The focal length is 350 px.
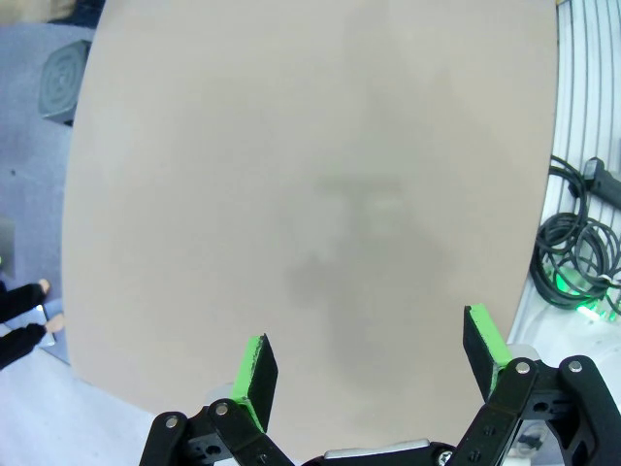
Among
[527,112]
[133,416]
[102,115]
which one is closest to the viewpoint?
[527,112]

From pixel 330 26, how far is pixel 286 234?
0.767 feet

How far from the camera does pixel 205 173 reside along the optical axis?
376 mm

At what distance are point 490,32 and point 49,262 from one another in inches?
82.11

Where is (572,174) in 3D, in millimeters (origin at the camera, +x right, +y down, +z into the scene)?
(400, -101, 436)

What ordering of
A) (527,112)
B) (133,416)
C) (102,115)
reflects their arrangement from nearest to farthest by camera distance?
1. (527,112)
2. (102,115)
3. (133,416)

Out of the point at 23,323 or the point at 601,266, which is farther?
the point at 23,323

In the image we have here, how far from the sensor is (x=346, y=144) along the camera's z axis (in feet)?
1.155

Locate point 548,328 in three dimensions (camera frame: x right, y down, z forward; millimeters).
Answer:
(350, 133, 435)

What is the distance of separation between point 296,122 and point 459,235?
20.8cm

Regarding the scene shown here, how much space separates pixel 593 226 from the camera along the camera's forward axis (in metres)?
0.418

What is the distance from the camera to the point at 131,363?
1.406 feet

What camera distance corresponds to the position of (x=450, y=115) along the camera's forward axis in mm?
334

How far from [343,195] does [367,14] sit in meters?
0.205

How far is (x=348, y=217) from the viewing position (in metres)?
0.363

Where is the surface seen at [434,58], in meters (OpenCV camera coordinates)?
(0.127, -0.192, 0.327)

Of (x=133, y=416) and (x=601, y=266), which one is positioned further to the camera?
(x=133, y=416)

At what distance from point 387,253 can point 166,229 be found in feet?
0.834

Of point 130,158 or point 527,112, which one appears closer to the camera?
point 527,112

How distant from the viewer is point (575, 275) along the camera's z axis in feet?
1.396

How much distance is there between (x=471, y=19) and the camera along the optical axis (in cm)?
31.3

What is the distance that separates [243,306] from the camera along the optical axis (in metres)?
0.392

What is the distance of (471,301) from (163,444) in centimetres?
35.2
